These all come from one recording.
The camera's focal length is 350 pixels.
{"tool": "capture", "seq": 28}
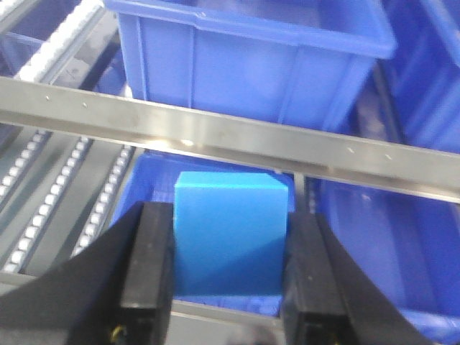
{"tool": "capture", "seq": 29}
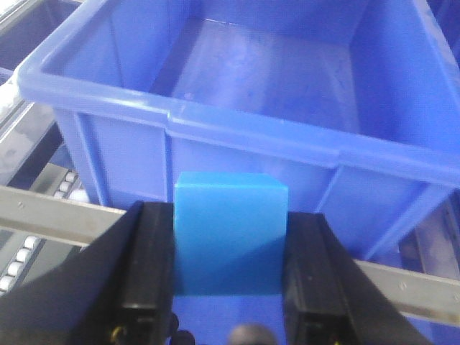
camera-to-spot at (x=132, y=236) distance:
9.6 centimeters
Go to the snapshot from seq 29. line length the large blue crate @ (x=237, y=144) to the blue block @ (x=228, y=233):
16.1 centimeters
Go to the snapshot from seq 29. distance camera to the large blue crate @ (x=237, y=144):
26.2 centimeters
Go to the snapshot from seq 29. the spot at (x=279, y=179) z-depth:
29.8 centimeters
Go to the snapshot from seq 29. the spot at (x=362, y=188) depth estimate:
29.5 centimeters
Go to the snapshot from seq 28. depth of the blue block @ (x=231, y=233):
10.8 centimeters
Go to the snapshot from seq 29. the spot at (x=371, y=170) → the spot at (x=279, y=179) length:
7.1 centimeters
